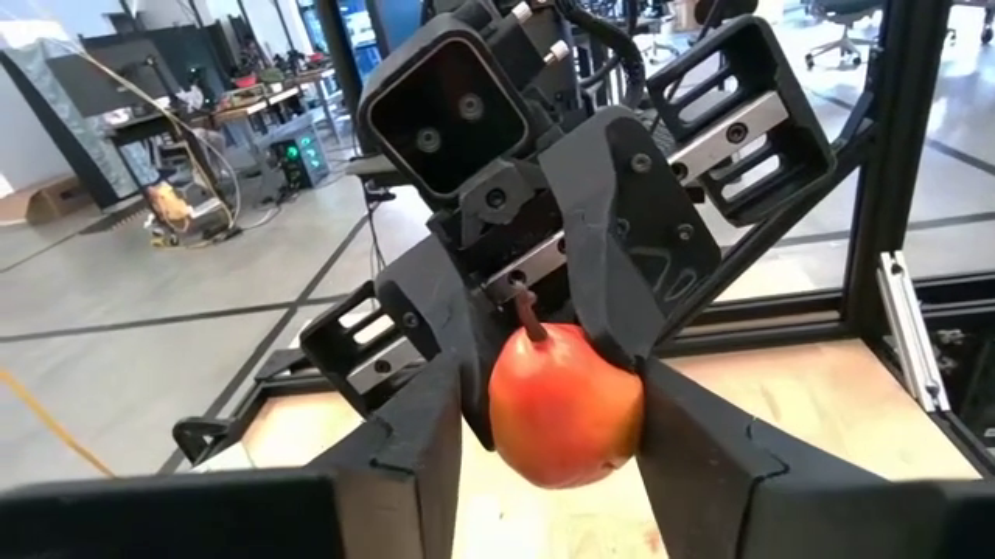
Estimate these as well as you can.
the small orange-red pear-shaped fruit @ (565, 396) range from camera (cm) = 9
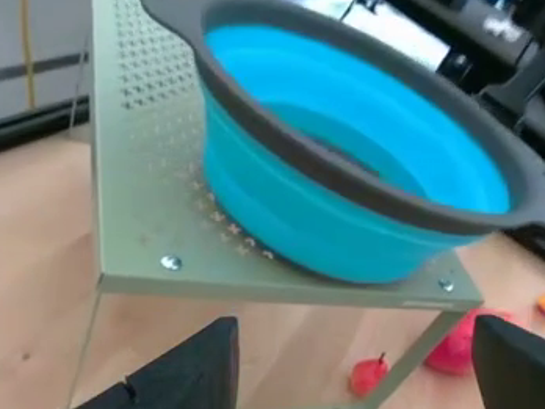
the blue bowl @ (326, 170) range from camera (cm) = 19
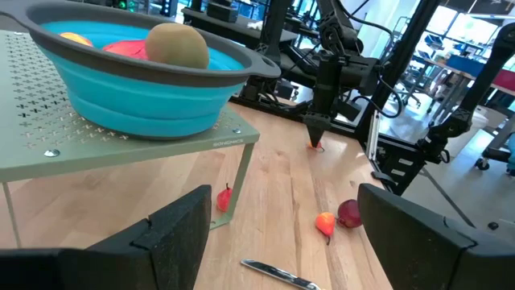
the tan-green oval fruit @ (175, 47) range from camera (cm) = 21
